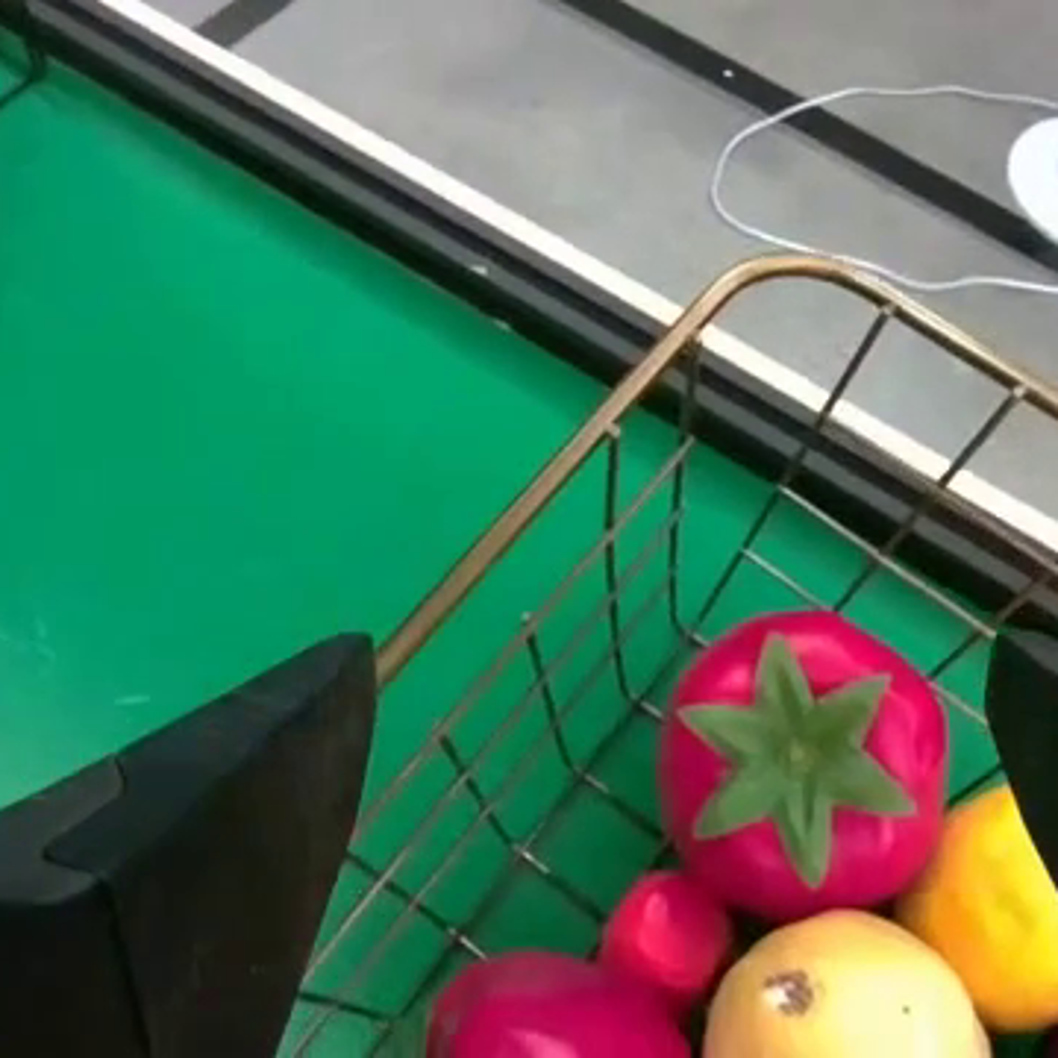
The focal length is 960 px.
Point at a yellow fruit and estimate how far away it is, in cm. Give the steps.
Pixel: (839, 988)
Opposite edges: (721, 984), (959, 984)
Size in pixels = 959 - 721 = 238 px
True size ~ 4.5 cm
Distance from the camera = focal length * true size / size in pixels = 960 * 4.5 / 238 = 18.2 cm
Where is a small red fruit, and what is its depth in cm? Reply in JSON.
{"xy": [668, 927], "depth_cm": 21.3}
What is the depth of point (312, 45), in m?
1.534
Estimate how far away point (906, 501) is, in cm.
28.4
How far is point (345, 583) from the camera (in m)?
0.273
